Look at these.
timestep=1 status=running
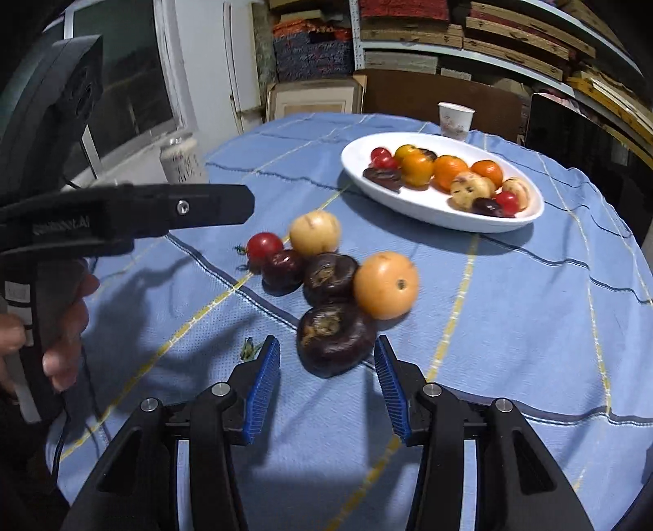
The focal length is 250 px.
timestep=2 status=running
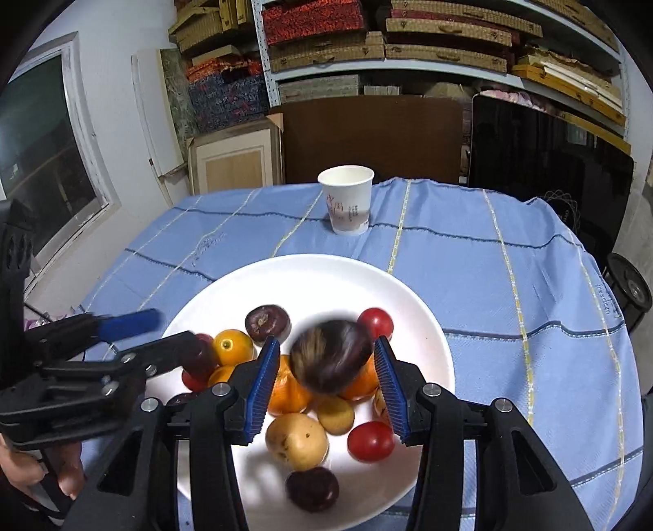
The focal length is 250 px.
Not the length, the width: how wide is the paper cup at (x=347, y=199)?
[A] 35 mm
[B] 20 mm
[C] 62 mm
C
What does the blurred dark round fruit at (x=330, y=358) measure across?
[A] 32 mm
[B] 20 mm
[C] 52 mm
A
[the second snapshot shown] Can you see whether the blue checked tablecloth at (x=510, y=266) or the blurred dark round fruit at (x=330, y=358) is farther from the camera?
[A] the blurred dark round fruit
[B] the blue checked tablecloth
B
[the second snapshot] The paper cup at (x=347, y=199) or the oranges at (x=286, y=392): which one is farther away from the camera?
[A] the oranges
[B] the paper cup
B
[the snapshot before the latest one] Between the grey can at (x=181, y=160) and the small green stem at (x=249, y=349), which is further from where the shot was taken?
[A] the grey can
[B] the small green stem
A
